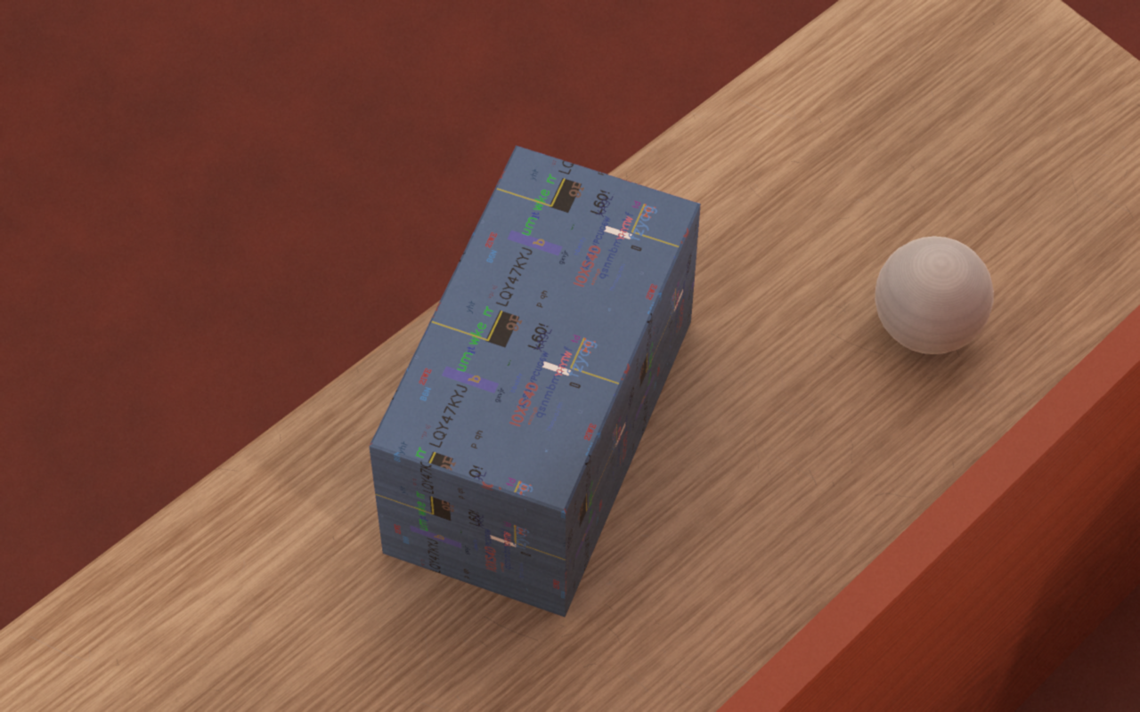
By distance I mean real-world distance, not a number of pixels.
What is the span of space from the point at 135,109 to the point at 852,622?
1.404 metres

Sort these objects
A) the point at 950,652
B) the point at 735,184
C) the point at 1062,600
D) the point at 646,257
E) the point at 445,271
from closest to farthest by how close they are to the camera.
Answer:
the point at 950,652 < the point at 1062,600 < the point at 646,257 < the point at 735,184 < the point at 445,271

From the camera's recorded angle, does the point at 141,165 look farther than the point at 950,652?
Yes

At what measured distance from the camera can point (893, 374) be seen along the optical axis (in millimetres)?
885

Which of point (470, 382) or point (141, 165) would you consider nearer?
point (470, 382)

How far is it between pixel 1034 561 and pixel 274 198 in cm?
124.8

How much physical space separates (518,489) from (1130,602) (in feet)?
0.685

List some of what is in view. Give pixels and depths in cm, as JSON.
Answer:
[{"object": "ball", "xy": [934, 295], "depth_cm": 85.8}]

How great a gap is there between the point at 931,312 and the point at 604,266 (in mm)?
117

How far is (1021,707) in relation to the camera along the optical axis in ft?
2.683

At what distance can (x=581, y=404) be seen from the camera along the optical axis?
79.4 cm

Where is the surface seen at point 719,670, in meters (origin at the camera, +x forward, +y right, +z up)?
(0.827, 0.048, -0.100)

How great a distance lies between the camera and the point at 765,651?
83.1 centimetres

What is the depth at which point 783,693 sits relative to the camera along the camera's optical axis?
58.4 centimetres

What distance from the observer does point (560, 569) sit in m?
0.808

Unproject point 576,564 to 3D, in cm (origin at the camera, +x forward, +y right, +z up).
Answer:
(82.5, 0.2, -6.6)

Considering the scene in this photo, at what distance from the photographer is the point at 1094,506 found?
704 mm

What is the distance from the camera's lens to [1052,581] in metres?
0.727
